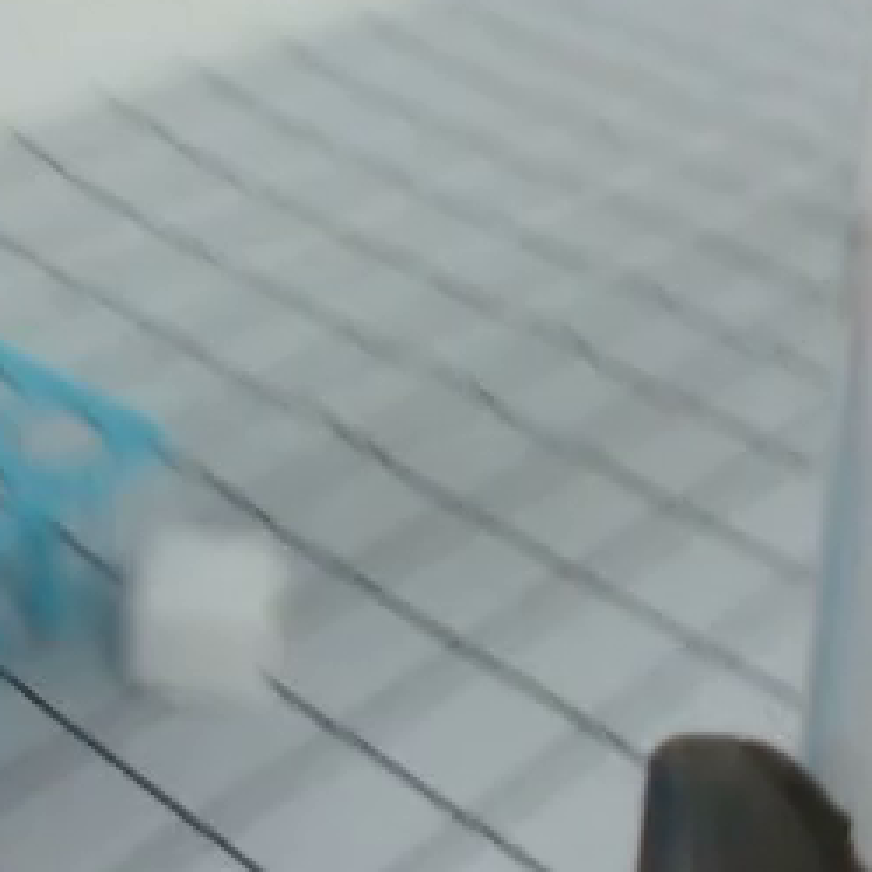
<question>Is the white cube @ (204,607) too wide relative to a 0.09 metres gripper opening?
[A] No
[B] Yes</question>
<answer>[A] No</answer>
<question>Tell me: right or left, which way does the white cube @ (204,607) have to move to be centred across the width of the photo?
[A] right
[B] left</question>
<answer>[A] right</answer>
